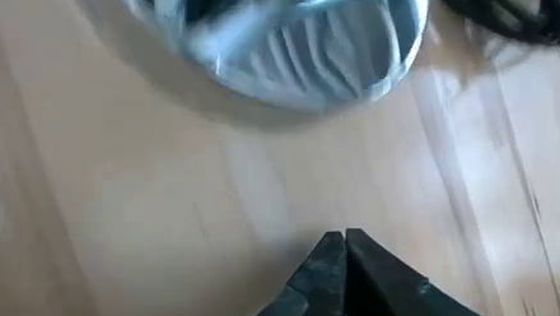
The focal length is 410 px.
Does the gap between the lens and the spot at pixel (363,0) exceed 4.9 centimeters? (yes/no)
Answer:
yes
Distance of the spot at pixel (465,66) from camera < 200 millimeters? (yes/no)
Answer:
yes
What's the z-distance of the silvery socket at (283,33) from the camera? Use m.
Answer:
0.105 meters
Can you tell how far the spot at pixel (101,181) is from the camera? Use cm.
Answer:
8.7 centimeters
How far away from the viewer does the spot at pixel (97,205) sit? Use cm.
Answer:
8.6 centimeters
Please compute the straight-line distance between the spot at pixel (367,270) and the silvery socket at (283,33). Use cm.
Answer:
6.1 centimeters
